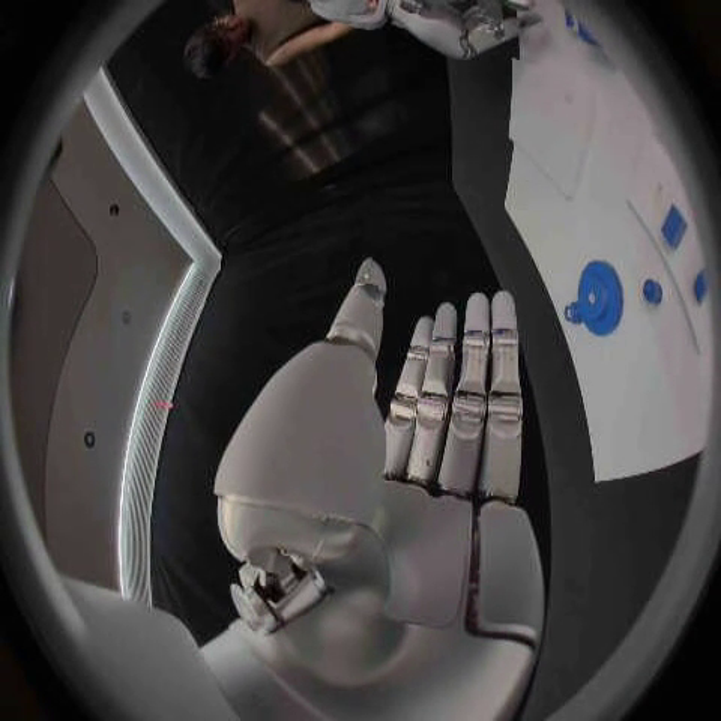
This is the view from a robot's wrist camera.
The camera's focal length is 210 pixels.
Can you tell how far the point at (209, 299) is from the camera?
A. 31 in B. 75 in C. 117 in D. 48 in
D.
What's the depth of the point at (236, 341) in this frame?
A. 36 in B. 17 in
A.
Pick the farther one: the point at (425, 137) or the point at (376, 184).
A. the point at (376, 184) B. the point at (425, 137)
A.
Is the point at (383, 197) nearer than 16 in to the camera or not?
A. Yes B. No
B.
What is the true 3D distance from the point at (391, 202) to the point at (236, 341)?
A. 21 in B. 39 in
B.
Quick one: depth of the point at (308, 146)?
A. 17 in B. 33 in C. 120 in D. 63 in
B.
